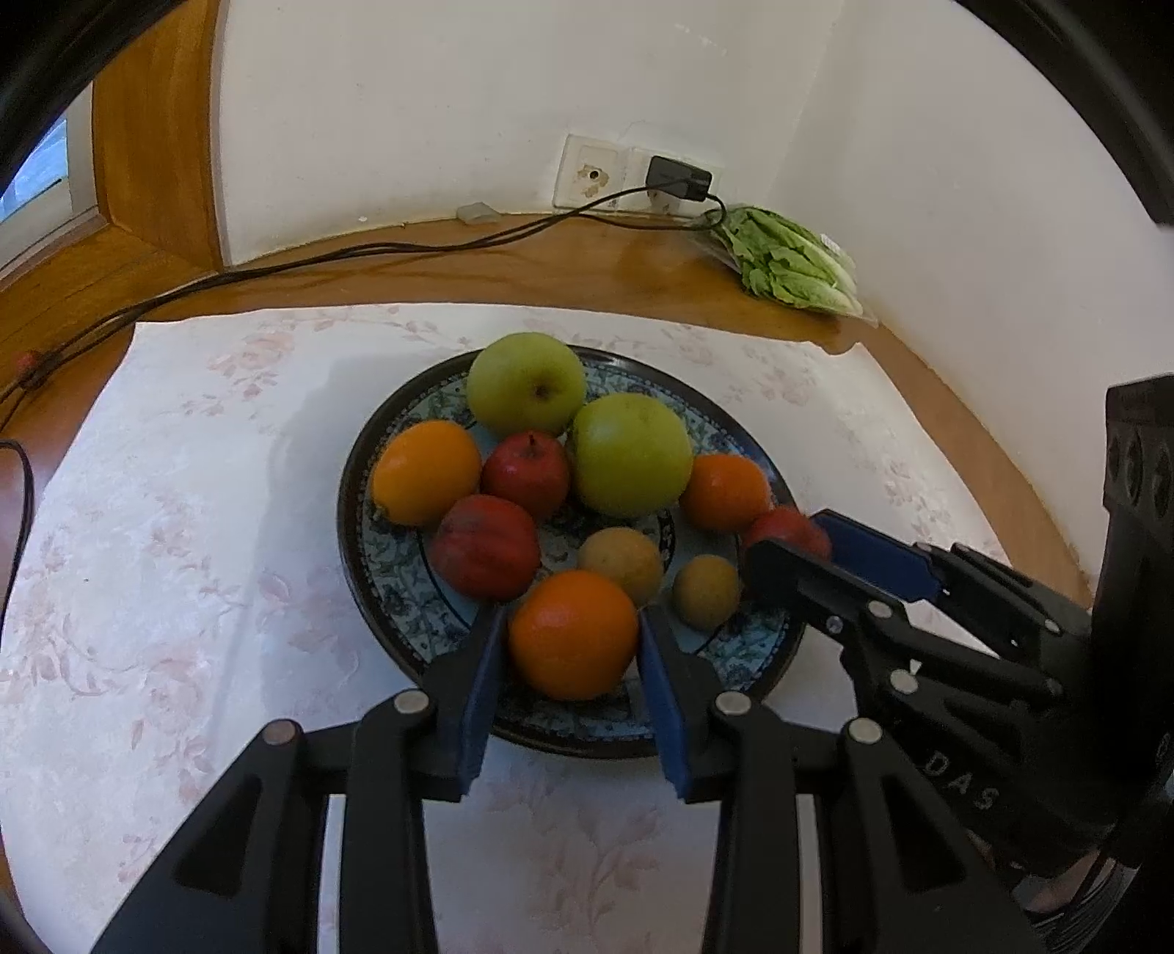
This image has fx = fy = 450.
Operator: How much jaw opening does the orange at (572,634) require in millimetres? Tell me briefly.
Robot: It's about 31 millimetres across.
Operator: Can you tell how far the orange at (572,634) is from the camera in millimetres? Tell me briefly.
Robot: The orange at (572,634) sits about 105 millimetres away.
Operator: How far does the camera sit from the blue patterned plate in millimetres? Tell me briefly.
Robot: It's about 124 millimetres away.
